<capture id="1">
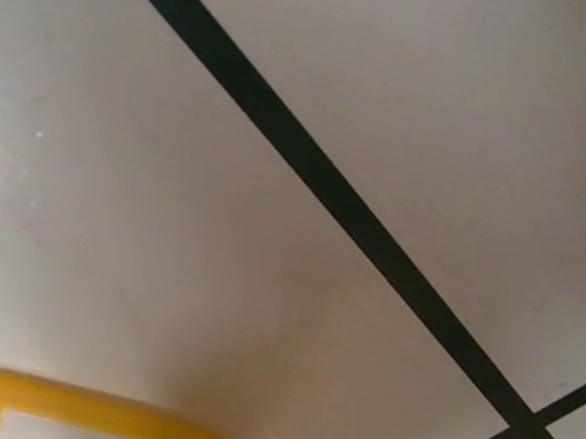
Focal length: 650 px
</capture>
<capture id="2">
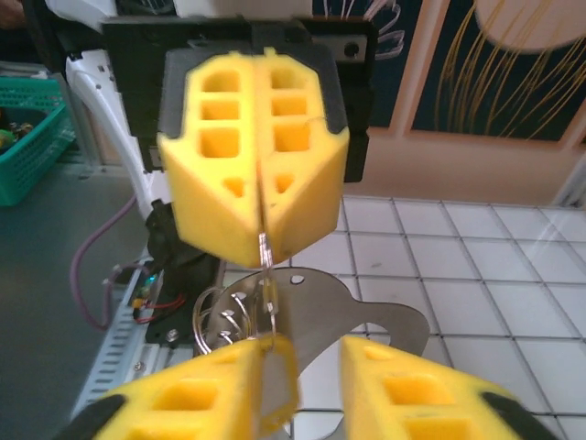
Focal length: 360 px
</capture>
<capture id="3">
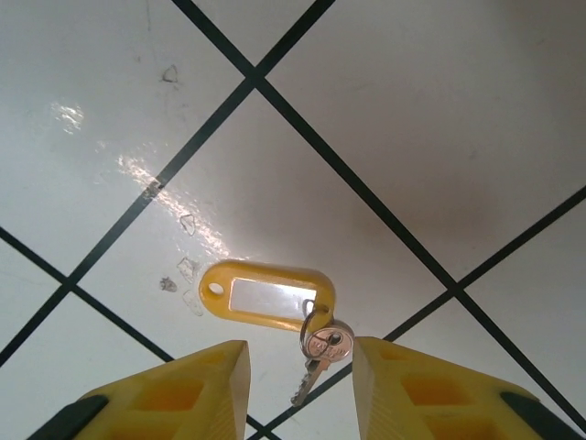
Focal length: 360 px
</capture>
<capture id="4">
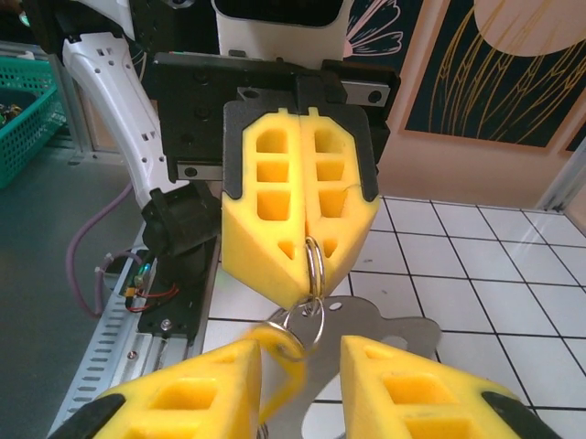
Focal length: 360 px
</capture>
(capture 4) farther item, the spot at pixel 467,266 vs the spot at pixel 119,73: The spot at pixel 467,266
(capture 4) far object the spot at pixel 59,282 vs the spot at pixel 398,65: The spot at pixel 398,65
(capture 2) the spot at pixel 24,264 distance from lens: 515mm
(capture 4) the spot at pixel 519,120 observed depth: 706mm
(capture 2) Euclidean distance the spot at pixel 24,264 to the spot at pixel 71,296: 101mm
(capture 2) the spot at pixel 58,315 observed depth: 457mm
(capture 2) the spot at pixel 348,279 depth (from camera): 544mm
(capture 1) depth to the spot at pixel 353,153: 77mm
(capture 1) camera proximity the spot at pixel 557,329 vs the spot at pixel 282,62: The spot at pixel 282,62
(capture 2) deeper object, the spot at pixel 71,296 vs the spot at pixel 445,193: The spot at pixel 445,193
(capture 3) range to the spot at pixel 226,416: 68mm
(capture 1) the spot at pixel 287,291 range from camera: 84mm
